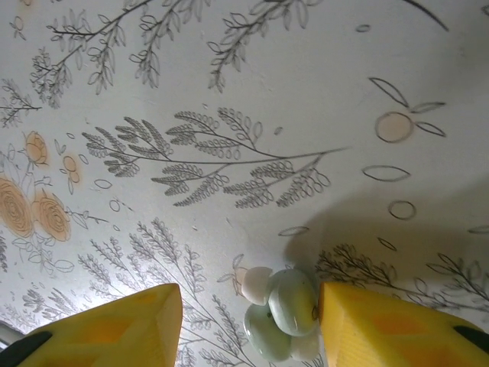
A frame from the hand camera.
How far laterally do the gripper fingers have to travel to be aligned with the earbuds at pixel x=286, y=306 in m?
right: 0.011 metres
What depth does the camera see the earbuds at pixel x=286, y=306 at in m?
~0.093 metres
